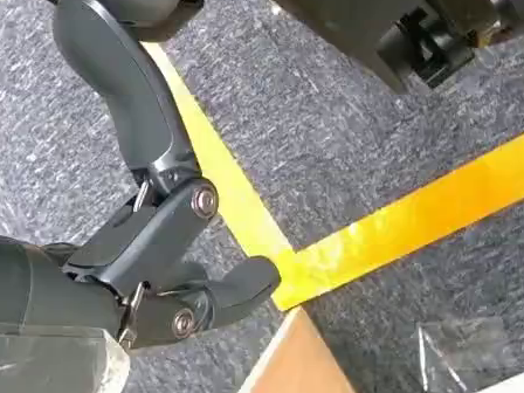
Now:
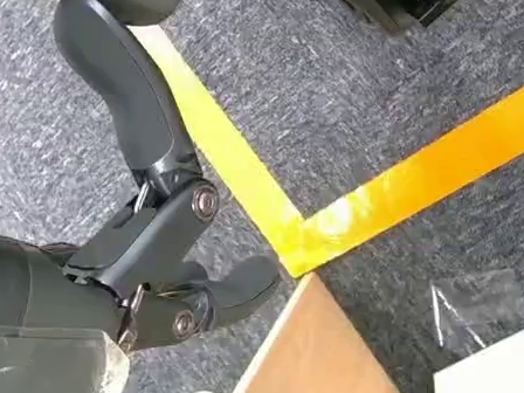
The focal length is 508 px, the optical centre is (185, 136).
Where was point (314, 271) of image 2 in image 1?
[301, 306]
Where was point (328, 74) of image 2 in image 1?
[327, 109]
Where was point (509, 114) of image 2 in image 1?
[504, 162]
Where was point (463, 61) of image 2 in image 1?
[462, 106]
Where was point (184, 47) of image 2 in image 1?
[185, 71]
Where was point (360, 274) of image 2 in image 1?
[348, 311]
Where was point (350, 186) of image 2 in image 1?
[342, 222]
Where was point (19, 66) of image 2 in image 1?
[18, 77]
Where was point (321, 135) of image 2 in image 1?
[316, 169]
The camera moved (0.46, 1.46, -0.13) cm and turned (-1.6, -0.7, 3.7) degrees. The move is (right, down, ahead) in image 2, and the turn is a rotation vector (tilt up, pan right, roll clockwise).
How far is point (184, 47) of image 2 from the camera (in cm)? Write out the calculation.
In image 1: (185, 71)
Lens distortion: small
With the camera's turn undone = (185, 71) rotated by (1.6, 0.7, -3.7) degrees = (187, 56)
Disparity in y = 56 - 47 = 9 px, too small to triangulate
Depth ≈ 71.1 cm
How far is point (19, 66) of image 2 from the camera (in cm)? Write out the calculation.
In image 1: (18, 77)
Lens distortion: small
With the camera's turn undone = (18, 77) rotated by (1.6, 0.7, -3.7) degrees = (20, 74)
Disparity in y = 74 - 66 = 8 px, too small to triangulate
Depth ≈ 84.4 cm
